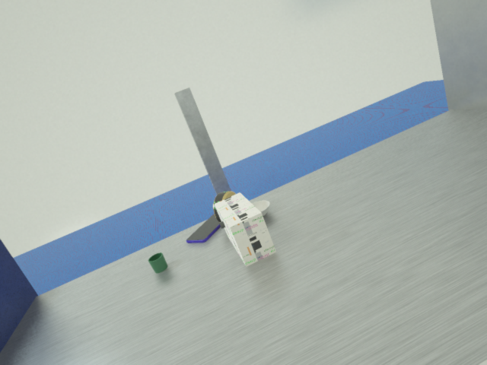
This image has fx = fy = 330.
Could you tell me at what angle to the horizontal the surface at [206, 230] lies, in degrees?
approximately 1°
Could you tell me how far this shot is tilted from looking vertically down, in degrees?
approximately 73°
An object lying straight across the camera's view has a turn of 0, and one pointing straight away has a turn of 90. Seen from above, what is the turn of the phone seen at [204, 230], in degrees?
approximately 60°
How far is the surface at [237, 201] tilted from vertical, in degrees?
approximately 90°
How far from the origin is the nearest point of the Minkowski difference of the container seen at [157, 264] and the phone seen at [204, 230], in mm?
approximately 85 millimeters
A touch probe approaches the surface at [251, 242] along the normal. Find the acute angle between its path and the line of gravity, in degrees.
approximately 90°
